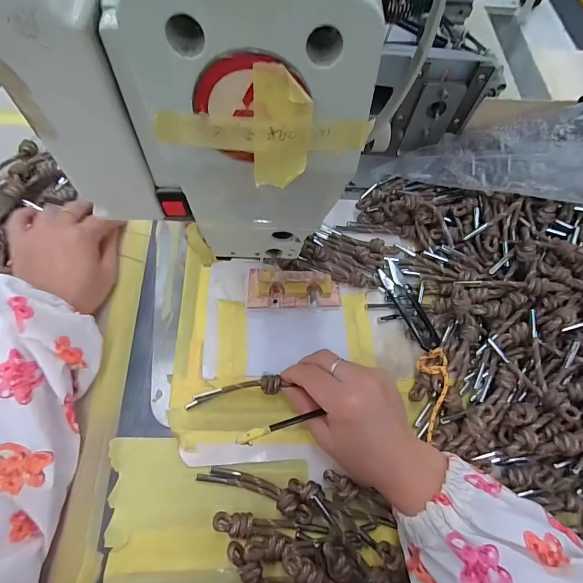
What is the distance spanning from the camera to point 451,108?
384 millimetres

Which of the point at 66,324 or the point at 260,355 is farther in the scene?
the point at 260,355

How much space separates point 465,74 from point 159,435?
436mm

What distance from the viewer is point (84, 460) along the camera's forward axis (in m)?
0.279

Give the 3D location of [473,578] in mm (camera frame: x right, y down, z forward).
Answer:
(107, 169, 215)

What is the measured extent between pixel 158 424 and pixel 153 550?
0.085 metres

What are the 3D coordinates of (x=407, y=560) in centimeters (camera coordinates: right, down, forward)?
(8.1, 18.7, 25.4)

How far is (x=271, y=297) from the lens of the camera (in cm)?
34.7

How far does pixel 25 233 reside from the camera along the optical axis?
307 mm

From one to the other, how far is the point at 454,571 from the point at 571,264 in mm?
268

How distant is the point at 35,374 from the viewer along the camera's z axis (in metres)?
0.253

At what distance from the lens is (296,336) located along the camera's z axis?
1.100 ft

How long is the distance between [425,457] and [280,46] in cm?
26.3

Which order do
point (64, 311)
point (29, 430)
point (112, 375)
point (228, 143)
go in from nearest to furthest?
point (228, 143)
point (29, 430)
point (64, 311)
point (112, 375)

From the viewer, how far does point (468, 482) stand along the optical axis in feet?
0.808

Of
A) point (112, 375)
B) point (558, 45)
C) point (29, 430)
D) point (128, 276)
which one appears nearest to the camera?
point (29, 430)

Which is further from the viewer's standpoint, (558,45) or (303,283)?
(558,45)

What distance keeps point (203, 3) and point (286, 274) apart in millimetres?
234

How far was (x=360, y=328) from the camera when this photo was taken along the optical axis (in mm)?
341

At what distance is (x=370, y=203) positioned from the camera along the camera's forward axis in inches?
15.08

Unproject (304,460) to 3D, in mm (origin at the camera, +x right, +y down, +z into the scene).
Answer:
(11, 135, 292)

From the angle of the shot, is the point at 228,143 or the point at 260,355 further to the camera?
the point at 260,355

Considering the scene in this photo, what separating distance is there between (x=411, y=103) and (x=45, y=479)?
45.6 centimetres
